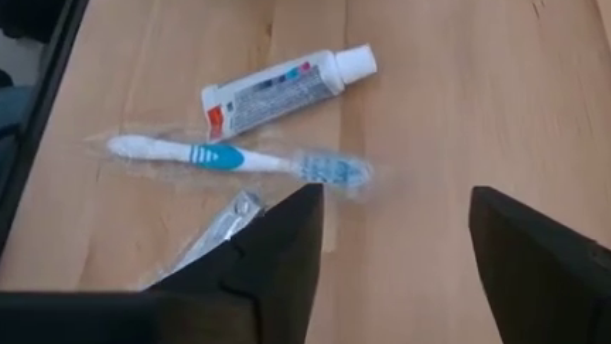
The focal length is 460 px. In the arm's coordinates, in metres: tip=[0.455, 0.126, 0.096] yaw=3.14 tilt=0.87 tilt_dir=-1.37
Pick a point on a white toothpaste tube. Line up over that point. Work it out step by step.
White toothpaste tube: pixel (245, 104)
Spot straight below the gripper: (442, 275)
Error right in the picture ≈ -0.098 m
Error up in the picture ≈ 0.091 m
Picture right, in the arm's axes = (cos(yaw), sin(yaw)) = (cos(3.14), sin(3.14)) = (-1.000, 0.002)
Picture up, in the arm's axes = (-sin(yaw), cos(yaw)) = (-0.002, -1.000)
Move = error right × picture right + error up × picture up = -0.098 × (-1.000, 0.002) + 0.091 × (-0.002, -1.000) = (0.098, -0.091) m
Goal = tip + move = (0.455, 0.126) + (0.098, -0.091) = (0.553, 0.035) m
Distance to move = √(0.098² + (-0.091)²) = 0.134 m
Lined up already (within 0.02 m)? 0.134 ≥ 0.02, so no
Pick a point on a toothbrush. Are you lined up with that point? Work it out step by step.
Toothbrush: pixel (330, 169)
Spot straight below the gripper: (442, 275)
Error right in the picture ≈ -0.047 m
Error up in the picture ≈ 0.047 m
Picture right, in the arm's axes = (cos(yaw), sin(yaw)) = (cos(3.14), sin(3.14)) = (-1.000, 0.002)
Picture up, in the arm's axes = (-sin(yaw), cos(yaw)) = (-0.002, -1.000)
Move = error right × picture right + error up × picture up = -0.047 × (-1.000, 0.002) + 0.047 × (-0.002, -1.000) = (0.047, -0.047) m
Goal = tip + move = (0.455, 0.126) + (0.047, -0.047) = (0.502, 0.079) m
Distance to move = √(0.047² + (-0.047)²) = 0.066 m
Lined up (within 0.02 m)? 0.066 ≥ 0.02, so no
